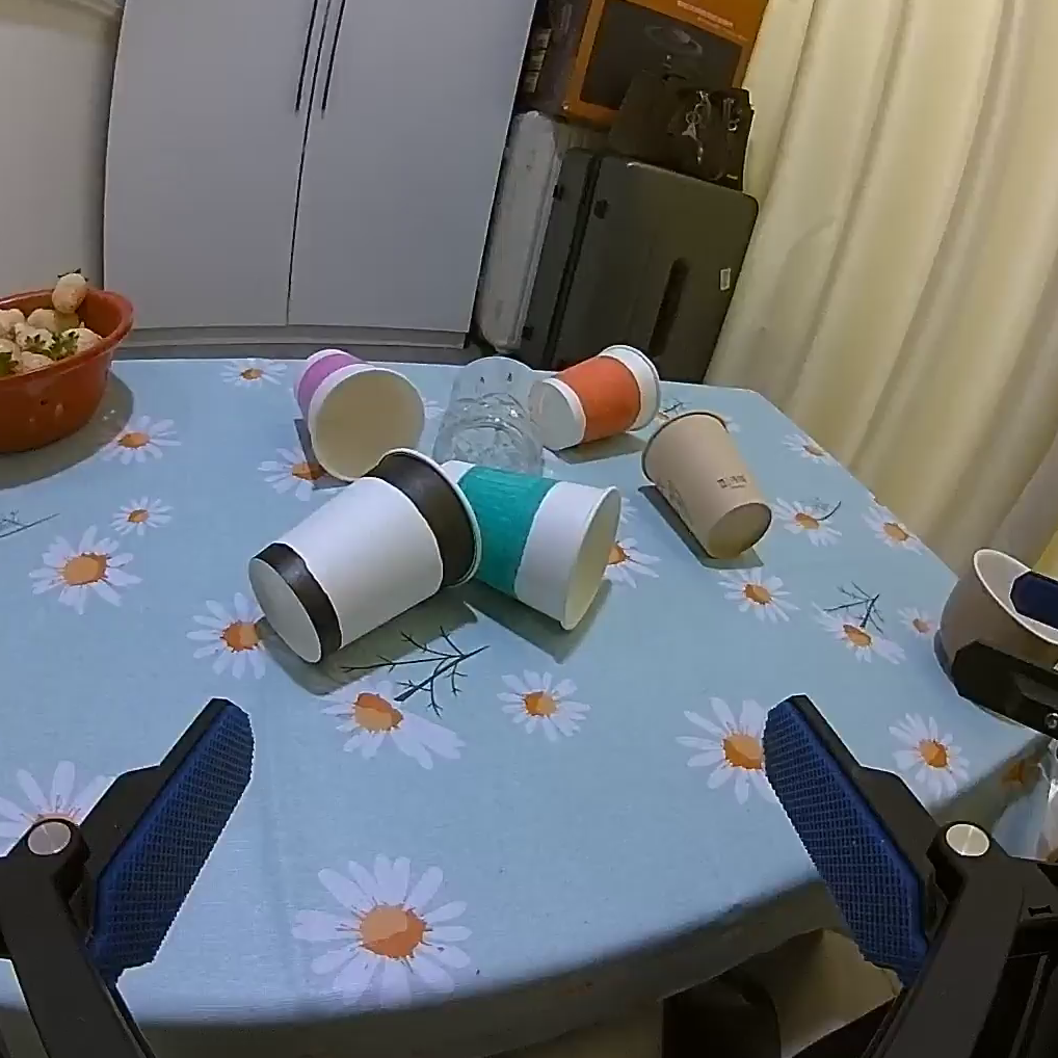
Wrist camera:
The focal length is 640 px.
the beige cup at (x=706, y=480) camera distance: 0.403 m
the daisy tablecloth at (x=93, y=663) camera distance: 0.245 m
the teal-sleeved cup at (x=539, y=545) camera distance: 0.300 m
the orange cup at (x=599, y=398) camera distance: 0.472 m
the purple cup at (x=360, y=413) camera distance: 0.381 m
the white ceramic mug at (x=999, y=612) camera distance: 0.315 m
